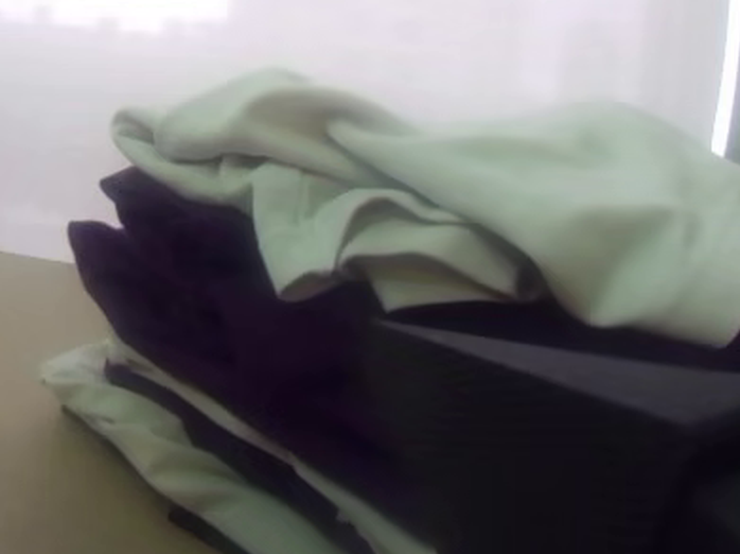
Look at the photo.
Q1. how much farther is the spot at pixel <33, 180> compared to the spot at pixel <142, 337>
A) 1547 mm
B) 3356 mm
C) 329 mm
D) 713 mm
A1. C

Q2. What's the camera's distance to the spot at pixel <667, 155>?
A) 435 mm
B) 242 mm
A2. B

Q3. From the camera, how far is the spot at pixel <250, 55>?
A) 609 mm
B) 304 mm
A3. A

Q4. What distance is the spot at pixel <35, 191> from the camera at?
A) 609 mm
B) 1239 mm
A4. A

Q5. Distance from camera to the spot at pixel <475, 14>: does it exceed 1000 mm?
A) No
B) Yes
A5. A

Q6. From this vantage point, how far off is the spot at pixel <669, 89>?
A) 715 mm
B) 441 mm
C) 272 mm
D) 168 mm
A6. A

